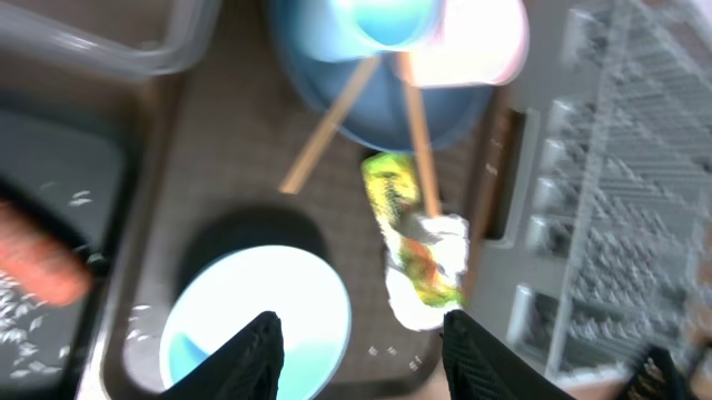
fingertip distance (the light-blue cup at (349,29)) (inches): 7
